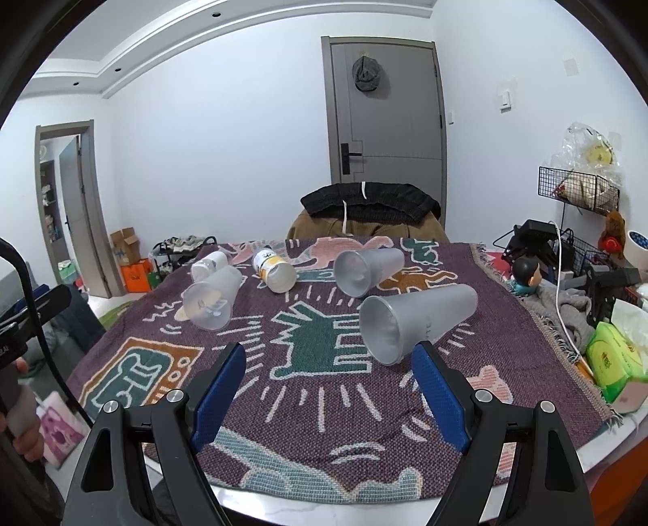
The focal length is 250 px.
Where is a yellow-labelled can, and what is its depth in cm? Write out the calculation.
Pixel: (275, 271)
Edge pixels: (263, 281), (284, 260)
Apparent size = √((284 − 263)² + (281 − 260)²) = 30 px
Actual size ≈ 5.7 cm
Distance from the camera = focal length × actual size ÷ apparent size = 250 × 5.7 ÷ 30 = 47.5 cm
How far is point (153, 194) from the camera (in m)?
1.823
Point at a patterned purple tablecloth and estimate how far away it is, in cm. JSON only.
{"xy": [315, 405], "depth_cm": 24.4}
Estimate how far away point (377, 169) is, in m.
1.658
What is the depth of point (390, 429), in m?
0.207
